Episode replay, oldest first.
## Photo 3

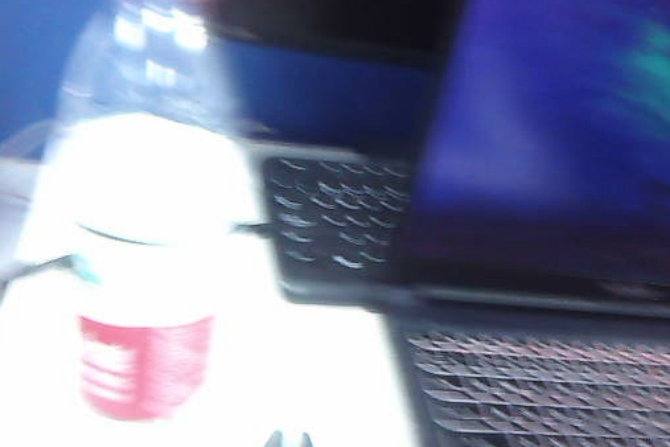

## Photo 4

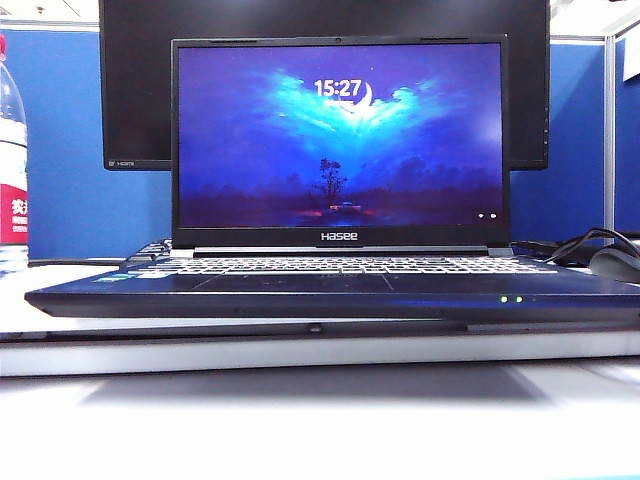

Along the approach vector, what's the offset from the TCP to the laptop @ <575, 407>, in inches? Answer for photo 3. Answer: 7.0 in
